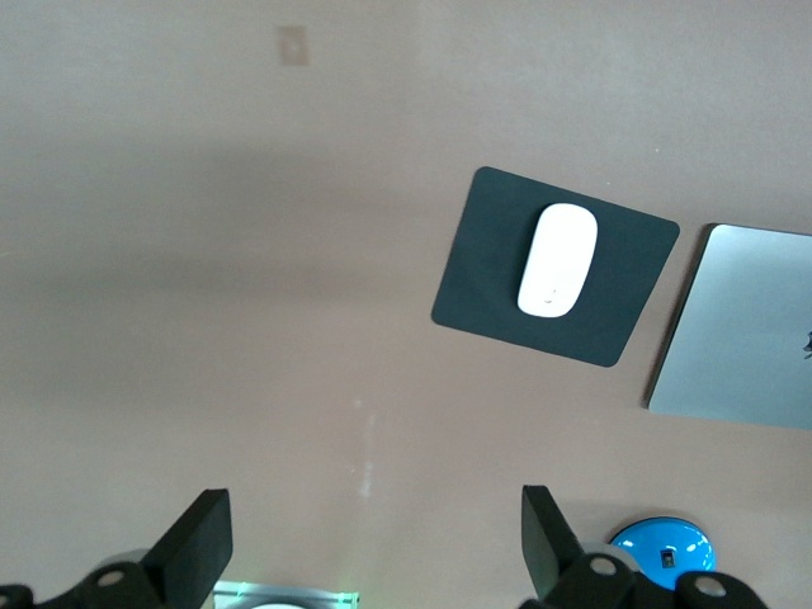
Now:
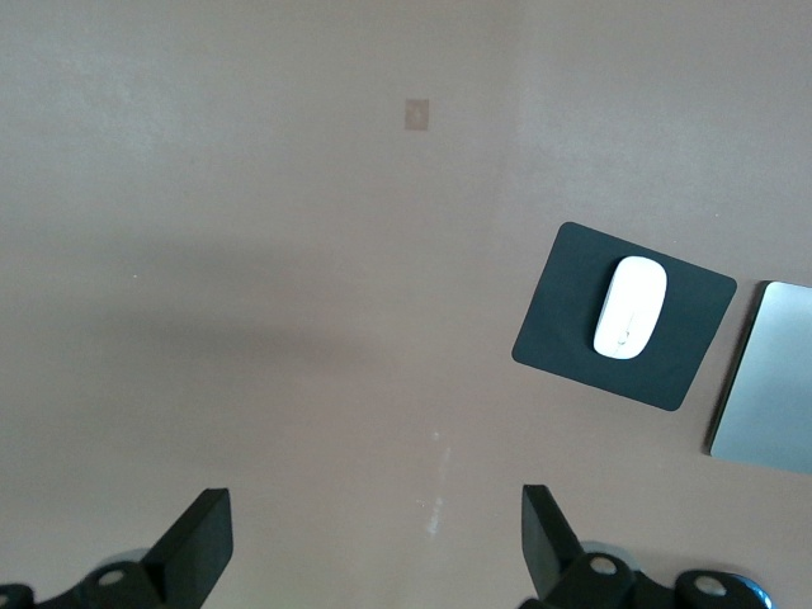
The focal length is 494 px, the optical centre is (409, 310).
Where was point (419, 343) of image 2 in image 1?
[328, 310]
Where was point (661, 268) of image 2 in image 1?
[591, 215]
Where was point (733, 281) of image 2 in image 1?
[676, 225]
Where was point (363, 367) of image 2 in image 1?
[271, 338]
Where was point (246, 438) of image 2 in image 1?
[161, 414]
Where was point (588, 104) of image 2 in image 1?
[499, 20]
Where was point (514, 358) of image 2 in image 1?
[434, 320]
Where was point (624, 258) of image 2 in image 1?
[549, 206]
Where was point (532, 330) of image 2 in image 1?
[451, 290]
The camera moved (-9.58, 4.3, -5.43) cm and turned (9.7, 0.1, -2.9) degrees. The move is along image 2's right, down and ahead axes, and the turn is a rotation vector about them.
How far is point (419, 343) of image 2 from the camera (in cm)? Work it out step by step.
Match in image 1: (328, 310)
Lens distortion: small
Without the rotation = (328, 310) rotated by (-9.7, -0.1, 2.9) degrees = (324, 390)
Shift in x = 324 - 419 = -95 px
Pixels from centre = 324 - 409 = -85 px
Depth = (focal length · move right - pixels from centre · move ahead) / shift = (494 · (-9.58) - (-85) · (-5.43)) / (-95) = (-4732.52 - 461.55) / (-95) = -5194.07 / (-95) = 54.7 cm
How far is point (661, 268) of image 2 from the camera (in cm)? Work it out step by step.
Match in image 1: (591, 215)
Lens distortion: small
Without the rotation = (591, 215) rotated by (-9.7, -0.1, 2.9) degrees = (589, 309)
Shift in x = 589 - 661 = -72 px
Pixels from centre = 589 - 409 = 180 px
Depth = (focal length · move right - pixels from centre · move ahead) / shift = (494 · (-9.58) - 180 · (-5.43)) / (-72) = (-4732.52 - (-977.4)) / (-72) = -3755.12 / (-72) = 52.2 cm
